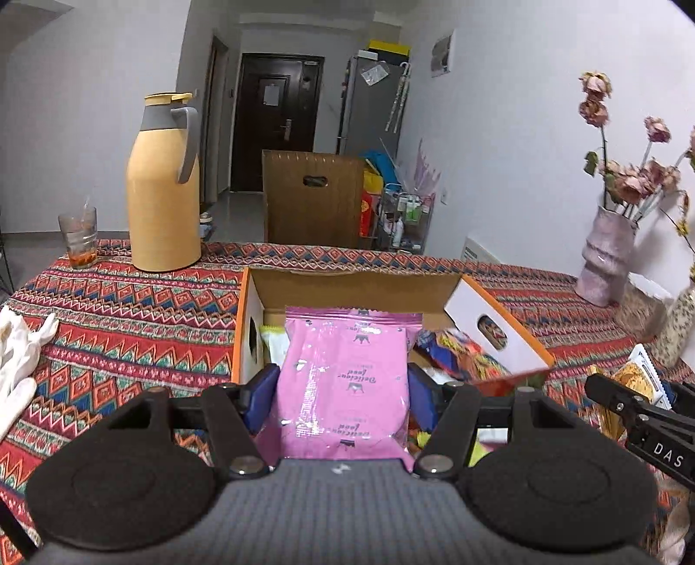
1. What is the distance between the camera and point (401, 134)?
2.778 m
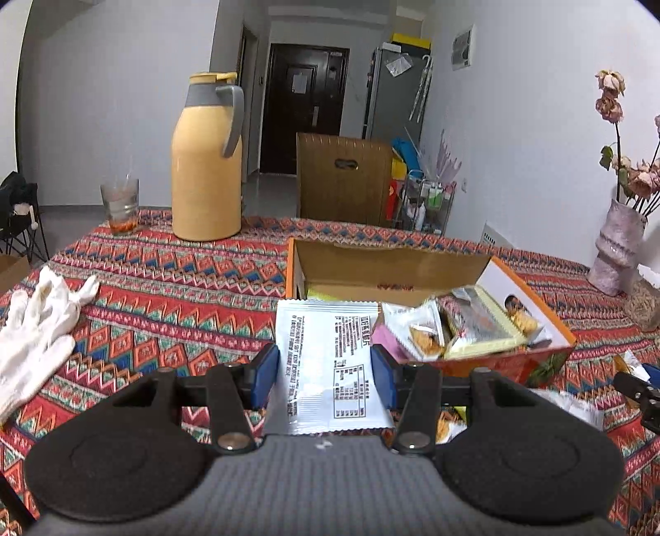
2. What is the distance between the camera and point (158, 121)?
2.246 m
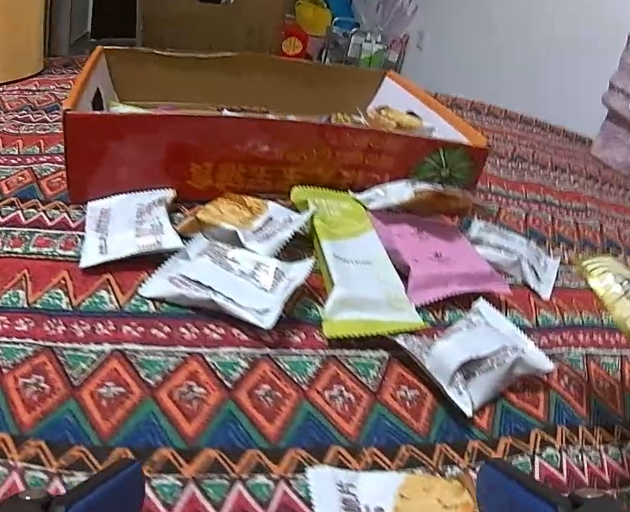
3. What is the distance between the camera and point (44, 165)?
0.388 m
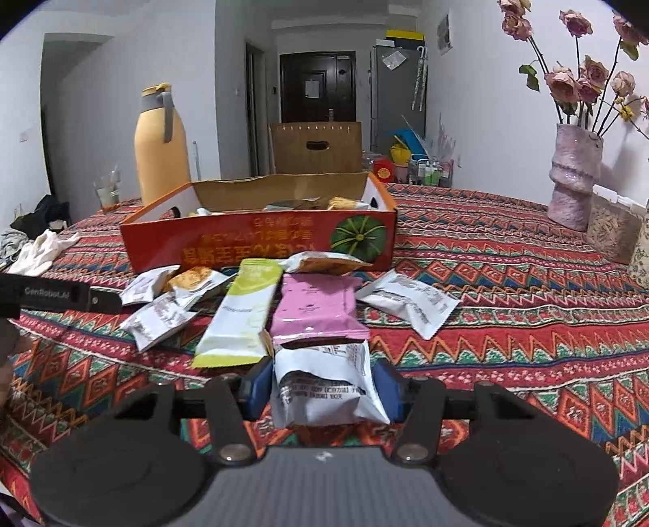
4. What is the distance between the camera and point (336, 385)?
0.121 m
